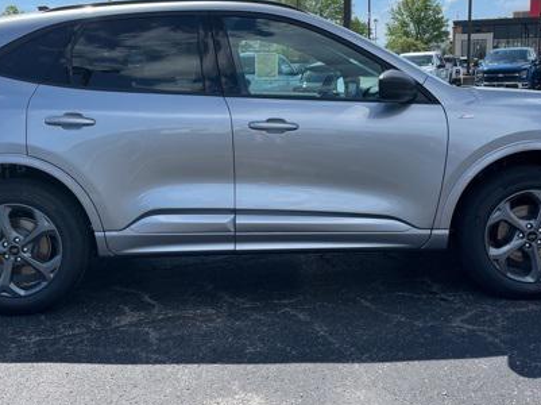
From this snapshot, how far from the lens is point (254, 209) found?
12.5 ft

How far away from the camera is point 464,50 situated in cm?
7666

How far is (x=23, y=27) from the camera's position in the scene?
387cm

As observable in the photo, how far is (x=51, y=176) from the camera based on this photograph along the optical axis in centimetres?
378

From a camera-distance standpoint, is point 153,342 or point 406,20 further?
point 406,20

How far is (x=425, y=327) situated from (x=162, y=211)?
1.65 meters

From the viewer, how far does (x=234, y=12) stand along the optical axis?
3900mm

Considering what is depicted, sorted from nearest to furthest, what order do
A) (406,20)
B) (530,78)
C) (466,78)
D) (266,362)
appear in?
(266,362) < (530,78) < (466,78) < (406,20)

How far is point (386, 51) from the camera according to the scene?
154 inches

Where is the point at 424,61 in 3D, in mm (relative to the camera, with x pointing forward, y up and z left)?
(22257, 4860, -5299)

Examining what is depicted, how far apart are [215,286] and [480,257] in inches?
68.6

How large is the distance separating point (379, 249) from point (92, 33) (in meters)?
2.16

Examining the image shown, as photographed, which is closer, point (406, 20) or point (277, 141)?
point (277, 141)

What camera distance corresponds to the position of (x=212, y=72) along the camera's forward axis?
3.82m

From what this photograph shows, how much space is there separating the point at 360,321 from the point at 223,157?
1.25 metres

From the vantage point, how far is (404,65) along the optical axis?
3910 mm

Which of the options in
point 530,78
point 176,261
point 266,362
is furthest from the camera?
point 530,78

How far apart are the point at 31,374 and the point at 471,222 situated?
2.60m

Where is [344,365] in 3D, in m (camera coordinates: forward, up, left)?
(3.36, -0.82, -0.37)

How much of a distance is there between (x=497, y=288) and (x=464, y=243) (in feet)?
1.15

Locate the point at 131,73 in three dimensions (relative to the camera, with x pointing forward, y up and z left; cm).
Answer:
(383, 76, 82)

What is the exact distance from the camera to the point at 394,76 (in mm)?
3716

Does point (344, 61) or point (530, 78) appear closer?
point (344, 61)
